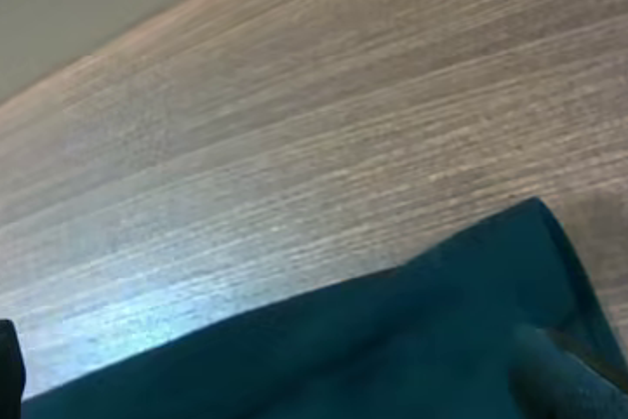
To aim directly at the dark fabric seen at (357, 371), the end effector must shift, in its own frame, down.
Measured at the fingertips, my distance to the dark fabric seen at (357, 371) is 5.1 inches.
